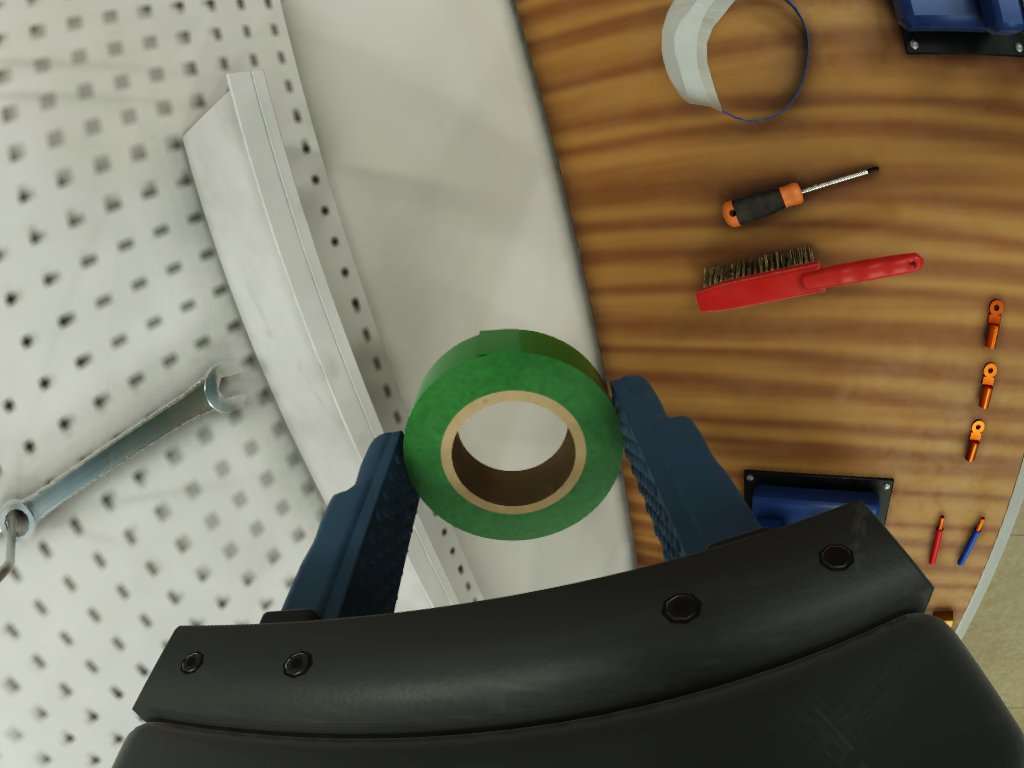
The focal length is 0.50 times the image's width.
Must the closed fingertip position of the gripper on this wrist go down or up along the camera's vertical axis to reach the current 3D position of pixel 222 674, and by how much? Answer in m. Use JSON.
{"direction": "down", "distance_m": 0.027}

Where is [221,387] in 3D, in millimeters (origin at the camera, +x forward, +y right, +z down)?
(292, -184, 2)

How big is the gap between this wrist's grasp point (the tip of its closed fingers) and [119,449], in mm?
222

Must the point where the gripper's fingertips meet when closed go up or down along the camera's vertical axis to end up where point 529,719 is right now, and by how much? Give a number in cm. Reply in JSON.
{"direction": "down", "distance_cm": 2.0}

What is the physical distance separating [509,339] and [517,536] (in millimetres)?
61

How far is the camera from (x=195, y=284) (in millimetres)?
273

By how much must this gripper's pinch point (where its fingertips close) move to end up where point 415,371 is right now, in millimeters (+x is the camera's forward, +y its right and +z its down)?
(317, -89, -26)

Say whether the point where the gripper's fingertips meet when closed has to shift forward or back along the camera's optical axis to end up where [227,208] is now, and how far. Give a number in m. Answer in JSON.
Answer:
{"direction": "forward", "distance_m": 0.104}

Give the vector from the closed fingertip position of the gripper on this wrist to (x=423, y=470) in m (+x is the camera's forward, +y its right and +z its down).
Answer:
(-0.008, -0.025, 0.010)

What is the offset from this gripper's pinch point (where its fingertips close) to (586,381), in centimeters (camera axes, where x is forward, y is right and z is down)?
(-1.8, 1.9, -1.6)

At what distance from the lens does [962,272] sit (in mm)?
440

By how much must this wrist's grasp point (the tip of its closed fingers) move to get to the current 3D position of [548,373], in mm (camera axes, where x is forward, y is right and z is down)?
(-19, 9, -18)

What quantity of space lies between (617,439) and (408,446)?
58mm

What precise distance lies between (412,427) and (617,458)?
58 mm

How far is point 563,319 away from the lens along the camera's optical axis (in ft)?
2.281

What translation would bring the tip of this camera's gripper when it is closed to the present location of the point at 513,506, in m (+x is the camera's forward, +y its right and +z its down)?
(-0.002, 0.000, 0.021)

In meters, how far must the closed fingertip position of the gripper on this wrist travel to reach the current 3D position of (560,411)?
0.021

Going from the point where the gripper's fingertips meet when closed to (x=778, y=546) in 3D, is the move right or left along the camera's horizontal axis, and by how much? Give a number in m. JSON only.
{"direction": "right", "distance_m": 0.034}

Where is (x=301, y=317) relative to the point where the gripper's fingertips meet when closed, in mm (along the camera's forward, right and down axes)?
(85, -103, -48)

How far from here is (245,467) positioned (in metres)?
0.306
